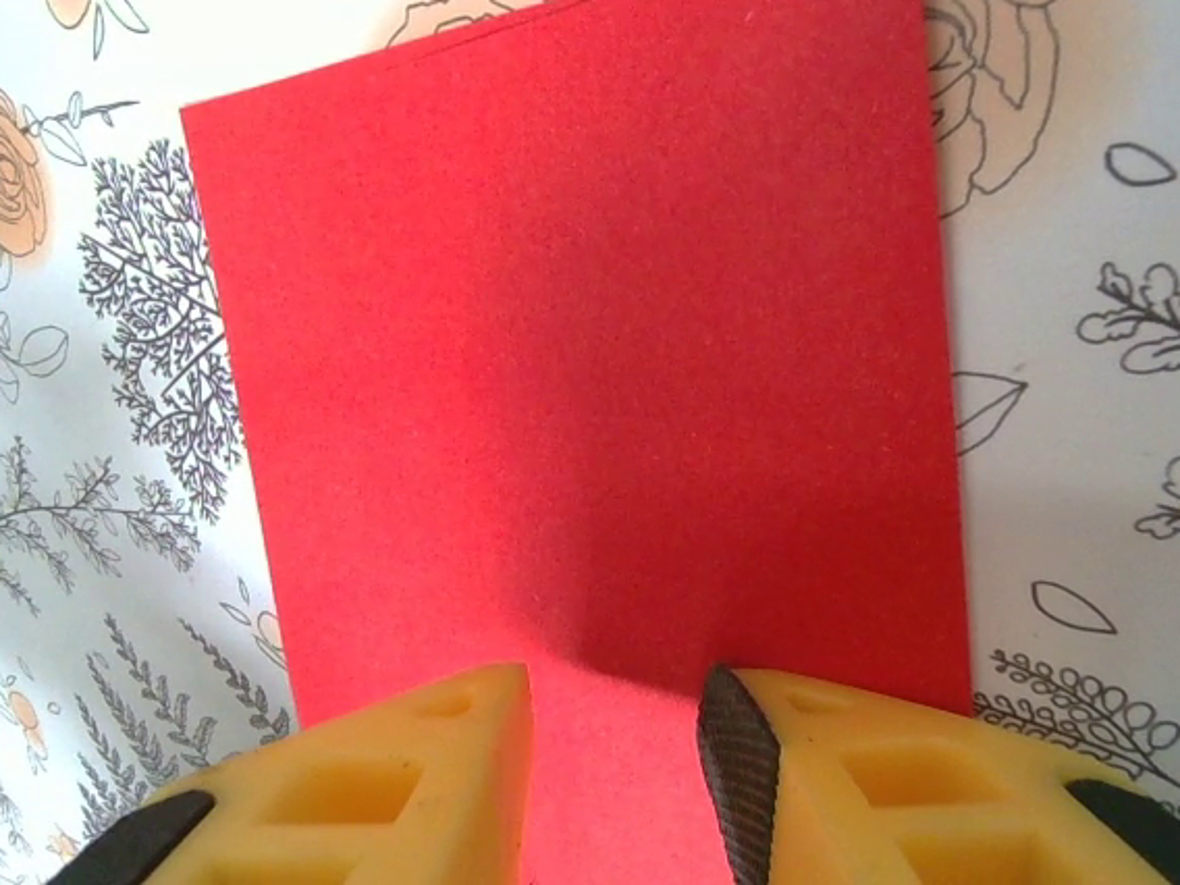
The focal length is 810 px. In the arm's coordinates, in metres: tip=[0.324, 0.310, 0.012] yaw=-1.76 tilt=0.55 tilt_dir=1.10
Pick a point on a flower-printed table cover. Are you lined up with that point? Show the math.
Flower-printed table cover: pixel (1108, 21)
Spot straight below the gripper: (643, 688)
Error right in the picture ≈ 0.039 m
Error up in the picture ≈ 0.069 m
Picture right, in the arm's axes = (cos(yaw), sin(yaw)) = (cos(-1.76), sin(-1.76)) = (-0.188, -0.982)
Picture up, in the arm's axes = (-sin(yaw), cos(yaw)) = (0.982, -0.188)
Move = error right × picture right + error up × picture up = 0.039 × (-0.188, -0.982) + 0.069 × (0.982, -0.188) = (0.060, -0.051) m
Target = tip + move = (0.324, 0.310) + (0.060, -0.051) = (0.384, 0.259) m
Distance to move = √(0.060² + (-0.051)²) = 0.079 m
Lined up (within 0.02 m)? 0.079 ≥ 0.02, so no
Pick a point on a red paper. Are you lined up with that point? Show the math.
Red paper: pixel (582, 291)
Spot straight below the gripper: (643, 688)
Error right in the picture ≈ -0.006 m
Error up in the picture ≈ 0.047 m
Picture right, in the arm's axes = (cos(yaw), sin(yaw)) = (cos(-1.76), sin(-1.76)) = (-0.188, -0.982)
Picture up, in the arm's axes = (-sin(yaw), cos(yaw)) = (0.982, -0.188)
Move = error right × picture right + error up × picture up = -0.006 × (-0.188, -0.982) + 0.047 × (0.982, -0.188) = (0.047, -0.003) m
Target = tip + move = (0.324, 0.310) + (0.047, -0.003) = (0.371, 0.307) m
Distance to move = √(0.047² + (-0.003)²) = 0.047 m
Lined up (within 0.02 m)? 0.047 ≥ 0.02, so no
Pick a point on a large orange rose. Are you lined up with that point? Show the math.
Large orange rose: pixel (1, 188)
Spot straight below the gripper: (643, 688)
Error right in the picture ≈ -0.124 m
Error up in the picture ≈ 0.057 m
Picture right, in the arm's axes = (cos(yaw), sin(yaw)) = (cos(-1.76), sin(-1.76)) = (-0.188, -0.982)
Picture up, in the arm's axes = (-sin(yaw), cos(yaw)) = (0.982, -0.188)
Move = error right × picture right + error up × picture up = -0.124 × (-0.188, -0.982) + 0.057 × (0.982, -0.188) = (0.079, 0.111) m
Target = tip + move = (0.324, 0.310) + (0.079, 0.111) = (0.403, 0.421) m
Distance to move = √(0.079² + 0.111²) = 0.136 m
Lined up (within 0.02 m)? 0.136 ≥ 0.02, so no
